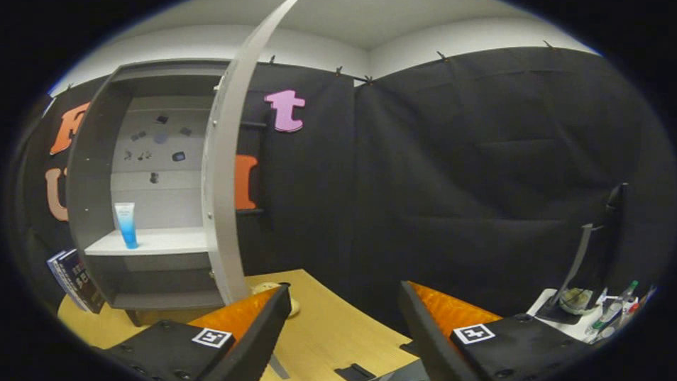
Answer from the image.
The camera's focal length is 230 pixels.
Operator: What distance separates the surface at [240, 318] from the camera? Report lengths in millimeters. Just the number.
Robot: 93
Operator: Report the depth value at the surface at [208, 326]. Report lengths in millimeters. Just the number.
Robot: 78
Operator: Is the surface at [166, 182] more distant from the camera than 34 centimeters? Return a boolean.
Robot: true
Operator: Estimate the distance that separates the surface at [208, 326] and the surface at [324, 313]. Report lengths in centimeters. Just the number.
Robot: 69.8
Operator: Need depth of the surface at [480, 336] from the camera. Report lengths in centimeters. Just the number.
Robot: 6.0
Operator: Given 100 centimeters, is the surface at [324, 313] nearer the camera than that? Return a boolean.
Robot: true
